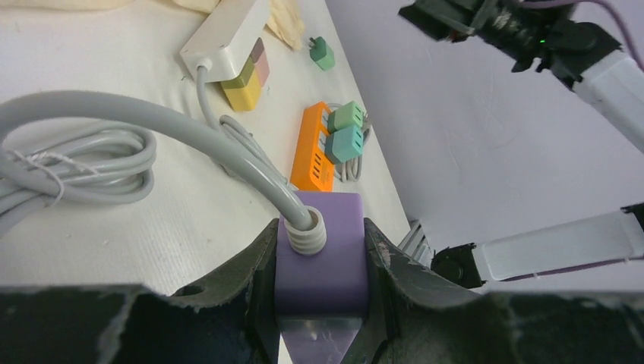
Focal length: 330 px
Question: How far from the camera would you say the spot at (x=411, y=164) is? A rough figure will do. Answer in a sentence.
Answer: The z-distance from the camera to the spot at (x=411, y=164) is 0.82 m.

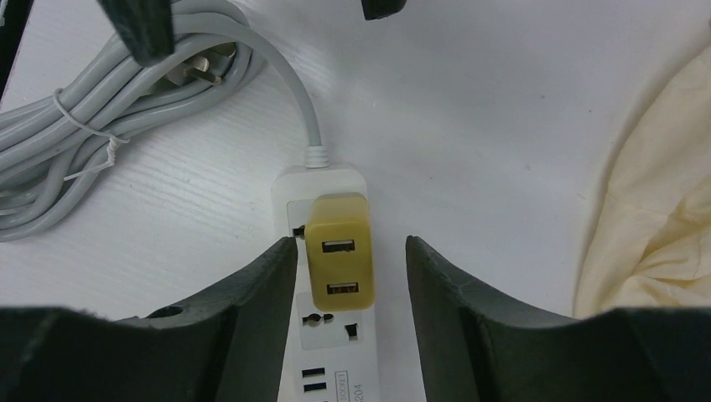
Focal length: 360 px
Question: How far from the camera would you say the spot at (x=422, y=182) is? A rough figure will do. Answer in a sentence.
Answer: The z-distance from the camera to the spot at (x=422, y=182) is 0.22 m.

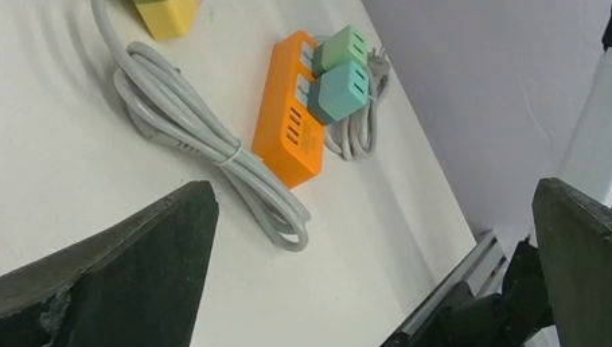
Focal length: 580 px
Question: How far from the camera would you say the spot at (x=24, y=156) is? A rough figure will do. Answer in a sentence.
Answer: The z-distance from the camera to the spot at (x=24, y=156) is 0.30 m.

